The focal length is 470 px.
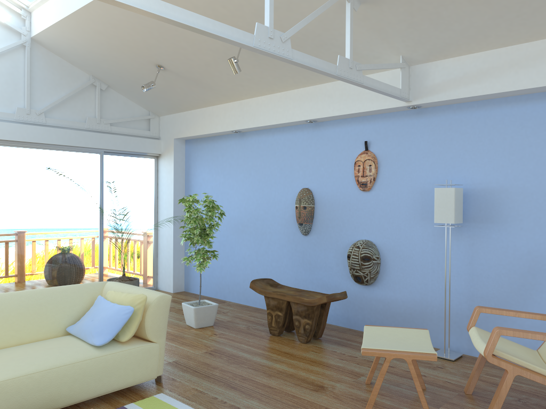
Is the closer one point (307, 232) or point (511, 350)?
point (511, 350)

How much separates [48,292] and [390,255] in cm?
303

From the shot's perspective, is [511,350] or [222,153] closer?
[511,350]

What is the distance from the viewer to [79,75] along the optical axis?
241 inches

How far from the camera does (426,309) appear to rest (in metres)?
4.36

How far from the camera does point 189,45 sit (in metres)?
4.88

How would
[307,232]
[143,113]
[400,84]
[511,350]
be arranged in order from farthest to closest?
1. [143,113]
2. [307,232]
3. [400,84]
4. [511,350]

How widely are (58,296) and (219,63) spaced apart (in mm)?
2873

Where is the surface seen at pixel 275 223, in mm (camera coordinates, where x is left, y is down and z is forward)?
(-35, 232, 5647)

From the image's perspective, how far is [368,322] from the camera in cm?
478

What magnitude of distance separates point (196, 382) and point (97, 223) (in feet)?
11.5

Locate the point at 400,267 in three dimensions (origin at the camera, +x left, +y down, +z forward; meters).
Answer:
(-1.23, 0.60, 4.54)

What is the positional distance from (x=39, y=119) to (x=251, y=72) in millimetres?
2687

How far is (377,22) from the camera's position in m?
3.82

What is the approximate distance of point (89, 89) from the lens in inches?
245

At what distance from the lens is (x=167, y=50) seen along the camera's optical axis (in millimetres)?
5086

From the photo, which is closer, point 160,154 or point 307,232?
point 307,232

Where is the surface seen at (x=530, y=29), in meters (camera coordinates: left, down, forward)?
(-1.89, -1.28, 3.47)

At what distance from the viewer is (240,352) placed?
13.6 feet

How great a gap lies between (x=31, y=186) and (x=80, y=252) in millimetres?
1036

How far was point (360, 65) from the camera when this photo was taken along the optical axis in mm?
3655

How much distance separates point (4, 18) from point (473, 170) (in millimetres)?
5352

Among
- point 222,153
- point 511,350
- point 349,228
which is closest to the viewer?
point 511,350
